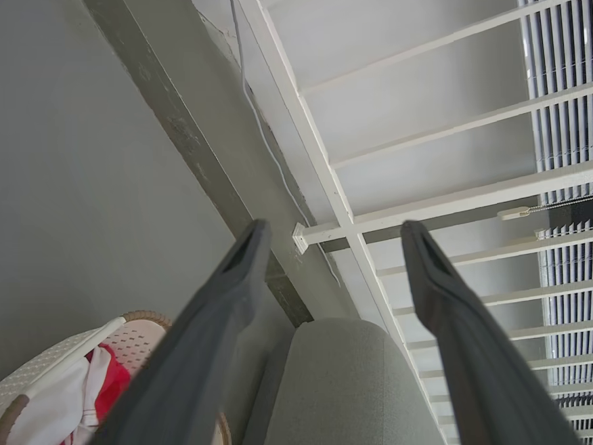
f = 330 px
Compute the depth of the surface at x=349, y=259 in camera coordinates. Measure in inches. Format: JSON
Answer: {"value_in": 48.3}
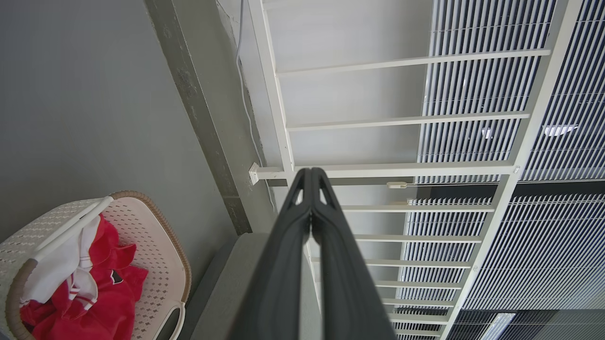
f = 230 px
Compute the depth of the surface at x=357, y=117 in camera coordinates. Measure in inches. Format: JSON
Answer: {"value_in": 40.5}
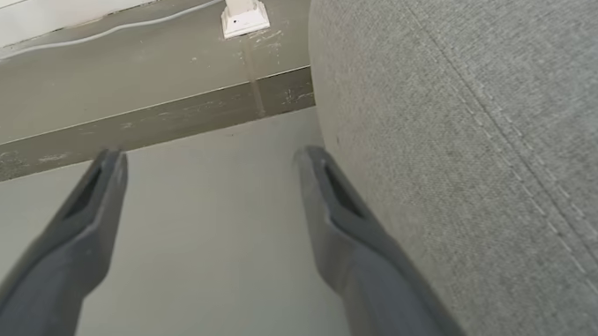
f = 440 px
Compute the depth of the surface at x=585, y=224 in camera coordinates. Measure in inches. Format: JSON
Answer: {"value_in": 5.4}
